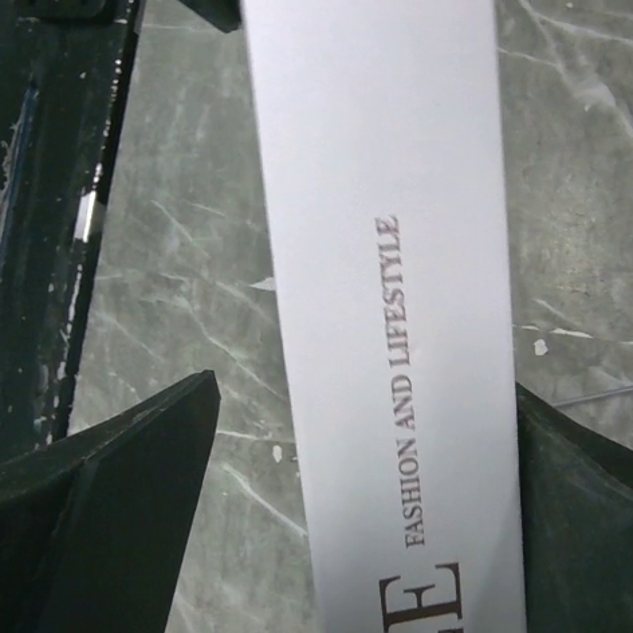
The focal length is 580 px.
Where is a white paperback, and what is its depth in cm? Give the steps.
Location: (373, 67)
Edges: (282, 327), (509, 314)
Apparent size = sqrt((509 - 282)**2 + (327 - 314)**2) = 227 px
Physical size ~ 4.0 cm
Distance = focal length * physical size / apparent size = 580 * 4.0 / 227 = 10.2 cm
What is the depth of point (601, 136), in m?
0.269
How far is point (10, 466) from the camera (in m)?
0.089
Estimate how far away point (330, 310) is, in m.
0.100
